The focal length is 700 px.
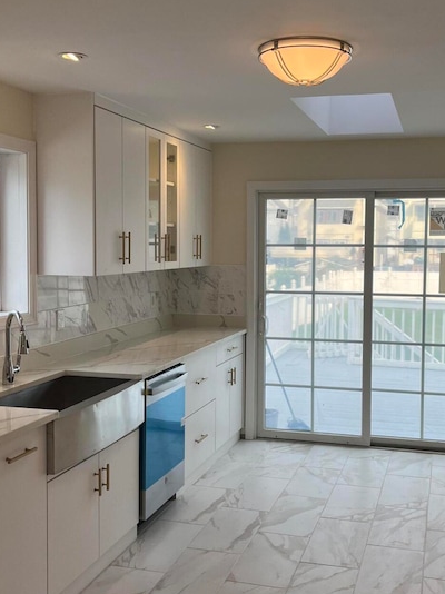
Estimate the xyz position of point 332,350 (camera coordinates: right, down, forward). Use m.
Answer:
(0.85, 0.42, 5.38)

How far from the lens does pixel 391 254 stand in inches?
205

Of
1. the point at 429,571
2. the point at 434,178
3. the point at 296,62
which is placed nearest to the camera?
the point at 296,62

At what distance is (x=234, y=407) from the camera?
5.29m

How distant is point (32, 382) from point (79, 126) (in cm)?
134

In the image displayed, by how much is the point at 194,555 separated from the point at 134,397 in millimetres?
837

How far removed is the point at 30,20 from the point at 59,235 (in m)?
1.41

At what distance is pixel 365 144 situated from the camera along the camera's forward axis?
514 centimetres

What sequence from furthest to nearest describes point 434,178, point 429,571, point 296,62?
point 434,178, point 429,571, point 296,62

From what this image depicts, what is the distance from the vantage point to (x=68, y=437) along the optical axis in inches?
115

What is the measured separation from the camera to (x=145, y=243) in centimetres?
431

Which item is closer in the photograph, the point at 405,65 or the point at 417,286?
the point at 405,65

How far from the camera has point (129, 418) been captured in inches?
138

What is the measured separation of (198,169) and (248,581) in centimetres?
301

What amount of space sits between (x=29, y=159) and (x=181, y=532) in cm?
214

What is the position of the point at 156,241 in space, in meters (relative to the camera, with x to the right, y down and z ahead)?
(-0.42, -0.35, 4.47)

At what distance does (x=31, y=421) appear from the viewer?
2643mm

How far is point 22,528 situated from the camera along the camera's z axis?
265cm

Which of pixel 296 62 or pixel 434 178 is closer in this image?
pixel 296 62

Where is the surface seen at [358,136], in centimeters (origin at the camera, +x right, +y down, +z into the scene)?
(97, -115, 495)

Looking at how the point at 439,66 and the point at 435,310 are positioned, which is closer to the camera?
the point at 439,66

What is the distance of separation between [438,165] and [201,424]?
2499 mm

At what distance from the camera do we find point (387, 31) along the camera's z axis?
254 centimetres
